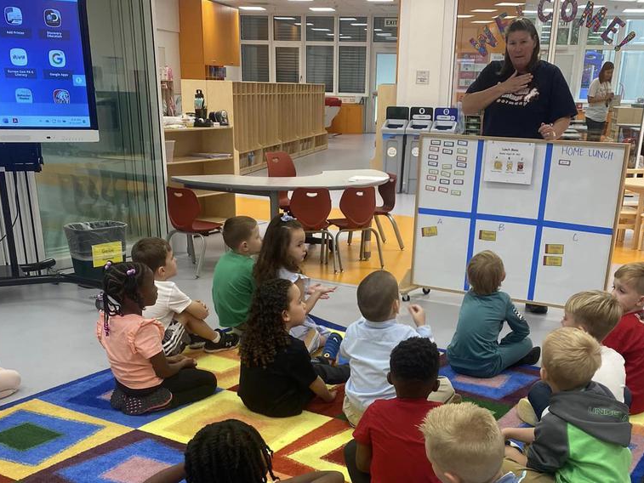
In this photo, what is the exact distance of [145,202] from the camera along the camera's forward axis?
517 cm

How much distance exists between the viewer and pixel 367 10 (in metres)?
15.8

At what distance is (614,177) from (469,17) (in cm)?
629

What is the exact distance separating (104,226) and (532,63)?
10.9ft

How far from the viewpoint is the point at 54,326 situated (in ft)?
12.3

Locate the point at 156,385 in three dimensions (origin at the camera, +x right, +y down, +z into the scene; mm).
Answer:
(-742, 647, 2628)

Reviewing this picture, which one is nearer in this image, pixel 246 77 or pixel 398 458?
pixel 398 458

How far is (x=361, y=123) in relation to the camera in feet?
59.8

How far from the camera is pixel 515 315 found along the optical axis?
301cm

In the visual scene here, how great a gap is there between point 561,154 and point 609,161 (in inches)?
11.2

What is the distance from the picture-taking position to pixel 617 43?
9985 millimetres

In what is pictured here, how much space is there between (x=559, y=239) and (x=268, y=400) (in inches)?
89.4

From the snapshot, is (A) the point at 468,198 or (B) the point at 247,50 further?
(B) the point at 247,50

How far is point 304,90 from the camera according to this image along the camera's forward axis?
1316 cm

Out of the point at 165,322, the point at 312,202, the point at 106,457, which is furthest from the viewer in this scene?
the point at 312,202

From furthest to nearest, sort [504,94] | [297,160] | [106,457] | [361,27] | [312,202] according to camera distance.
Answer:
[361,27] → [297,160] → [312,202] → [504,94] → [106,457]

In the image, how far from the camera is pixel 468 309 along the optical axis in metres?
2.94

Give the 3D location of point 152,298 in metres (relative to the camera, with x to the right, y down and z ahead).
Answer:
(-0.75, 0.25, 2.62)

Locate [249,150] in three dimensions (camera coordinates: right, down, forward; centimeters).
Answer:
(-126, -158, 1015)

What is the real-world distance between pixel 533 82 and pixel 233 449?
10.4ft

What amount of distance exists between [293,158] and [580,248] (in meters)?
9.00

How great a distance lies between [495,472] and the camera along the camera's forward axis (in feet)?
4.69
